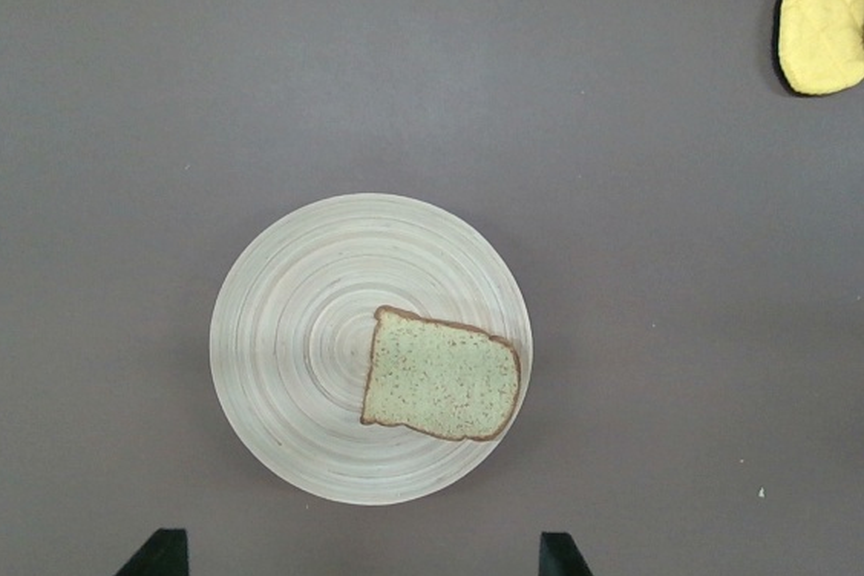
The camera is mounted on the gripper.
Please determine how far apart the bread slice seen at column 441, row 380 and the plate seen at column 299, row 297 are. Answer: Approximately 15.3 cm
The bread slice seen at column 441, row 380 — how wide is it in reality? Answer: Approximately 13.7 cm
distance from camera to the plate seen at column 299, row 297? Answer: Approximately 55.7 cm
